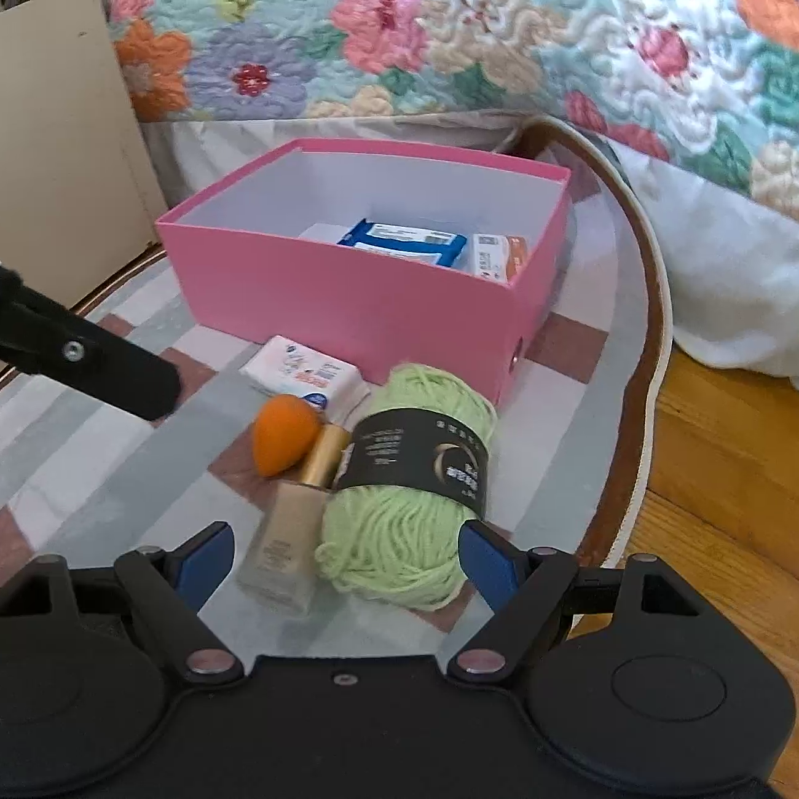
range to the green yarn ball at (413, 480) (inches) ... 7
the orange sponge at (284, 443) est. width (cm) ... 4
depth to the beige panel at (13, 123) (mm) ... 300
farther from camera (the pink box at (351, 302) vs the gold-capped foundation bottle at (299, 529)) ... pink box
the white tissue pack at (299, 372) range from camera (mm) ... 314
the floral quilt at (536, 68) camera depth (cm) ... 27
